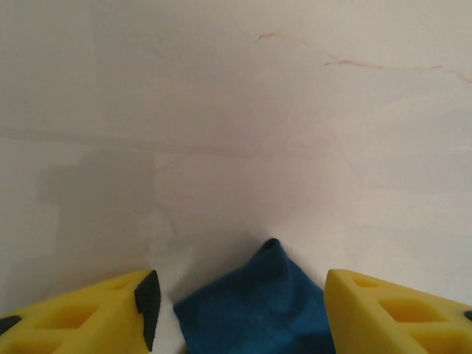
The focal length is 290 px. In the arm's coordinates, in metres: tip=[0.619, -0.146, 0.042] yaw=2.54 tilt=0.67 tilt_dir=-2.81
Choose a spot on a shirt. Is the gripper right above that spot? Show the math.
Shirt: pixel (269, 306)
Spot straight below the gripper: (235, 281)
Gap right in the image ~ 0.012 m
Gap up in the image ~ -0.010 m
Image right, in the arm's axes = (cos(yaw), sin(yaw)) = (cos(2.54), sin(2.54)) = (-0.824, 0.566)
Image up, in the arm's axes = (-sin(yaw), cos(yaw)) = (-0.566, -0.824)
Move = gap right * image right + gap up * image up = 0.012 * (-0.824, 0.566) + (-0.010) * (-0.566, -0.824) = (-0.004, 0.015) m
Goal = tip + move = (0.619, -0.146) + (-0.004, 0.015) = (0.615, -0.131) m
Length of the move = sqrt((-0.004)**2 + 0.015**2) = 0.016 m
Lined up (within 0.02 m)? 0.016 < 0.02, so yes
